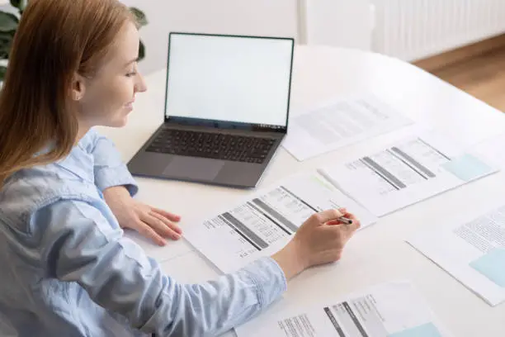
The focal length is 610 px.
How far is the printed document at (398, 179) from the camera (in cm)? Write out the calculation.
Edge pixels: (321, 172), (497, 168)
Real size ≈ 36.3 cm
Size in the image = √((497 − 321)² + (172 − 168)²) = 176 px
Depth = focal length × real size ÷ size in the image = 610 × 36.3 ÷ 176 = 125.8 cm
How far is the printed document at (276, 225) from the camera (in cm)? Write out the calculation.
Edge pixels: (194, 247), (348, 196)
Real size ≈ 31.0 cm
Size in the image = √((348 − 194)² + (247 − 196)²) = 162 px
Depth = focal length × real size ÷ size in the image = 610 × 31.0 ÷ 162 = 116.7 cm
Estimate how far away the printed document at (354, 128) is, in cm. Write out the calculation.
Edge pixels: (282, 145), (395, 108)
Real size ≈ 28.1 cm
Size in the image = √((395 − 282)² + (145 − 108)²) = 119 px
Depth = focal length × real size ÷ size in the image = 610 × 28.1 ÷ 119 = 144.0 cm
